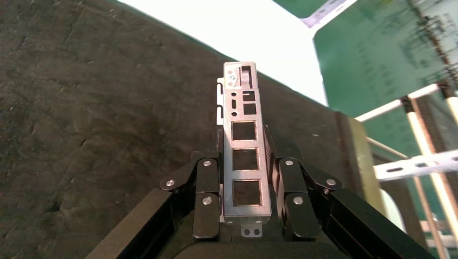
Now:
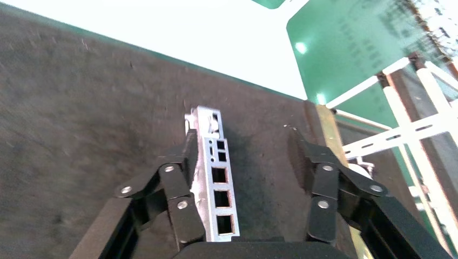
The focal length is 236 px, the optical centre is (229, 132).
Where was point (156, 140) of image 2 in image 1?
[180, 129]
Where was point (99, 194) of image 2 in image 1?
[107, 183]
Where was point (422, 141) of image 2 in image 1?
[447, 174]
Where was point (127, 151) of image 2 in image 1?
[145, 137]
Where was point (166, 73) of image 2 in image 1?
[197, 59]
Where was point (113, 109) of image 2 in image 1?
[135, 87]
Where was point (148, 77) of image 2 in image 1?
[177, 60]
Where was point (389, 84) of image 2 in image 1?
[414, 110]
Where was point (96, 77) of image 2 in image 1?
[122, 50]
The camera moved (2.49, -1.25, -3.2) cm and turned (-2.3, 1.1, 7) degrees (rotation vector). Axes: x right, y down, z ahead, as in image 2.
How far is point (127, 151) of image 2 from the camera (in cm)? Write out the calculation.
In image 1: (145, 137)
Lens distortion: small
Without the rotation = (145, 137) rotated by (2.3, -1.1, -7) degrees = (141, 138)
Parallax in x = 141 - 127 = 14 px
Pixels from centre = 141 - 229 = -88 px
Depth = (focal length * move right - pixels from centre * move ahead) / parallax = (236 * 2.49 - (-88) * (-3.2)) / 14 = (587.64 - 281.6) / 14 = 306.04 / 14 = 21.9 cm
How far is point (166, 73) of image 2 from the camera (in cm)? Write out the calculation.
In image 1: (197, 59)
Lens distortion: small
Without the rotation = (197, 59) rotated by (2.3, -1.1, -7) degrees = (183, 53)
Parallax in y = 53 - 73 = -20 px
Pixels from centre = 53 - 132 = -79 px
Depth = (focal length * move down - pixels from centre * move ahead) / parallax = (236 * (-1.25) - (-79) * (-3.2)) / (-20) = (-295 - 252.8) / (-20) = -547.8 / (-20) = 27.4 cm
